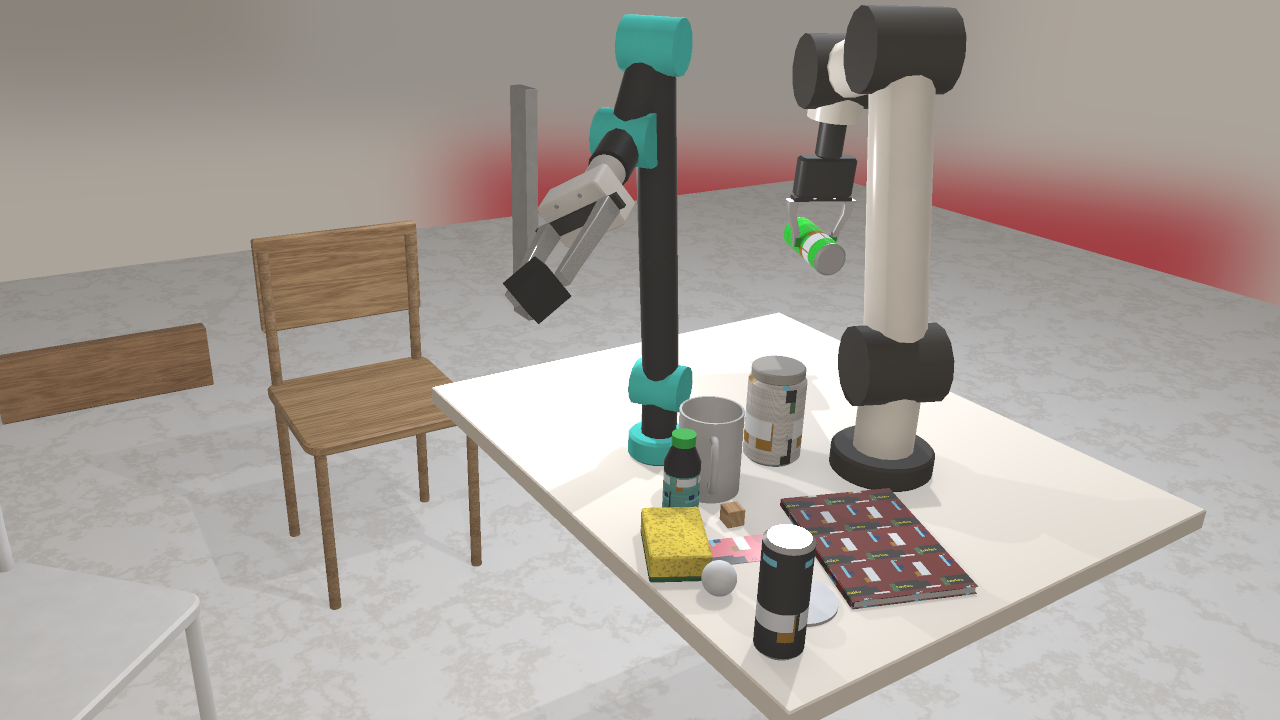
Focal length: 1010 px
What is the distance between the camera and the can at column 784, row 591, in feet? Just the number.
3.3
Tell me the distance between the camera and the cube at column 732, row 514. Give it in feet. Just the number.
4.1
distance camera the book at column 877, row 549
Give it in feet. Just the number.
4.0
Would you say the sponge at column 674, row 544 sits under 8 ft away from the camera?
Yes.
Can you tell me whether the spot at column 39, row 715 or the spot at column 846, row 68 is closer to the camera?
spot at column 846, row 68
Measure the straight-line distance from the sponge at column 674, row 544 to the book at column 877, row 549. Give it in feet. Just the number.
0.8
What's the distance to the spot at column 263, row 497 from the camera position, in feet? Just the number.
9.8
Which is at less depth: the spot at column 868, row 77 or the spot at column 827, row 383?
spot at column 868, row 77
